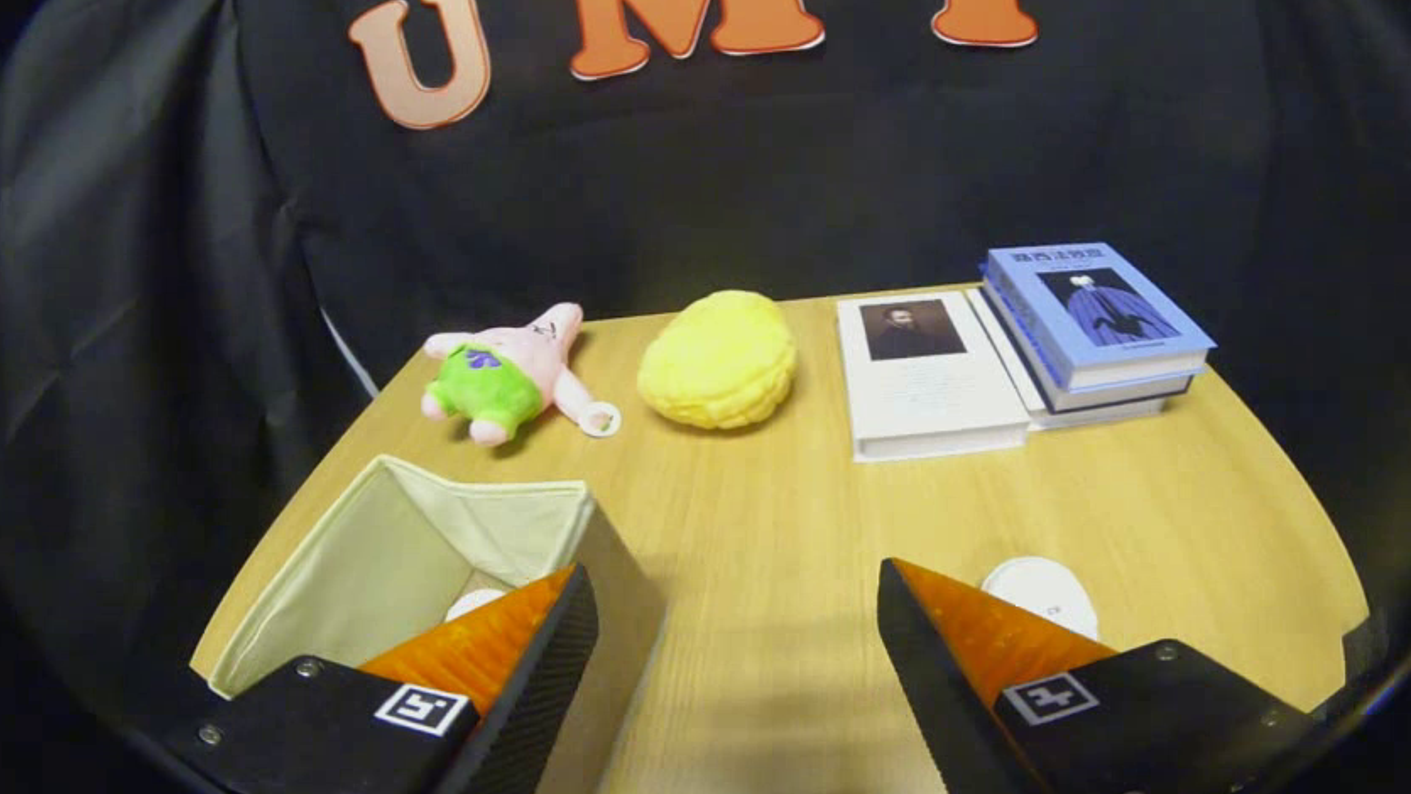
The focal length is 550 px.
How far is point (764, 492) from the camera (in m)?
0.465
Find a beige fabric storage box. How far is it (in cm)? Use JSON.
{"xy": [431, 543], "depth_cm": 36.7}
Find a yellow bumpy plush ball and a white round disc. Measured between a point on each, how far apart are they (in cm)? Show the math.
Yellow bumpy plush ball: at (719, 358), depth ~ 50.5 cm
White round disc: at (1041, 590), depth ~ 28.5 cm
Difference in the image plane ~ 27.1 cm
Depth difference = 50.5 - 28.5 = 22.0 cm
Total distance = sqrt(difference in the image plane**2 + depth difference**2) = sqrt(27.1**2 + 22.0**2) = 34.9 cm
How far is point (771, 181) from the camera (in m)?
0.761
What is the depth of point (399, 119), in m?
0.733
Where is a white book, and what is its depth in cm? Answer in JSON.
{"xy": [925, 377], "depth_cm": 51.5}
